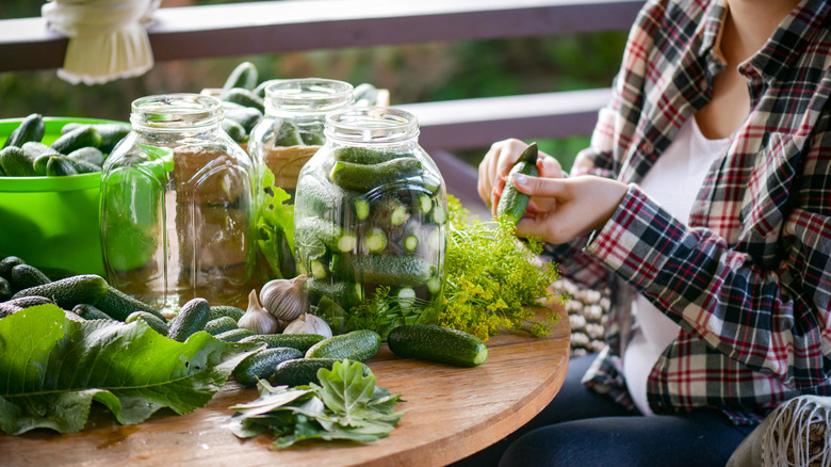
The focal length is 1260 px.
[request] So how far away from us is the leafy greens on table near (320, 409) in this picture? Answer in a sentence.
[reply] The z-distance from the camera to the leafy greens on table near (320, 409) is 115 centimetres.
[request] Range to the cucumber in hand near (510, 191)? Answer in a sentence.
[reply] The depth of the cucumber in hand near (510, 191) is 143 centimetres.
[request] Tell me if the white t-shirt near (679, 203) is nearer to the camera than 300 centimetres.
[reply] yes
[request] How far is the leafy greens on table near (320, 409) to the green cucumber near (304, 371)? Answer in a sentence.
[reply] The leafy greens on table near (320, 409) and the green cucumber near (304, 371) are 6 centimetres apart.
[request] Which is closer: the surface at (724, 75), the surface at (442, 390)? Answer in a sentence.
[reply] Of the surface at (724, 75) and the surface at (442, 390), nearest the camera position is the surface at (442, 390).
